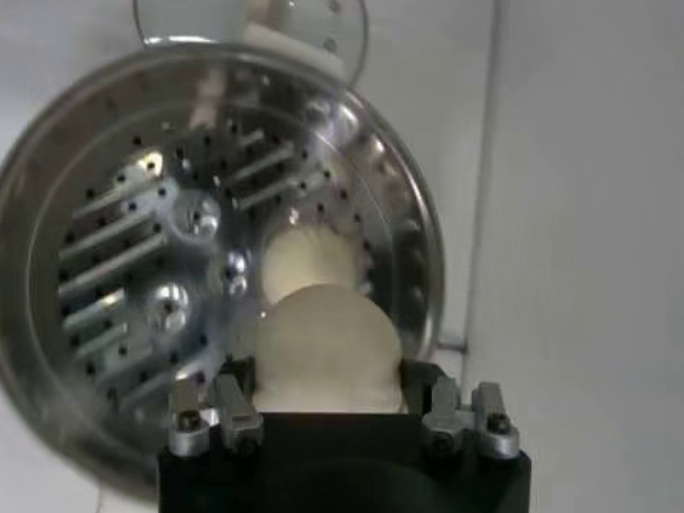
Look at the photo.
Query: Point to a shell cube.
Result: shell cube not visible
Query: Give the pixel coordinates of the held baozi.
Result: (x=325, y=348)
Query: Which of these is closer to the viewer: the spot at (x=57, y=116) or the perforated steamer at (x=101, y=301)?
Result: spot at (x=57, y=116)
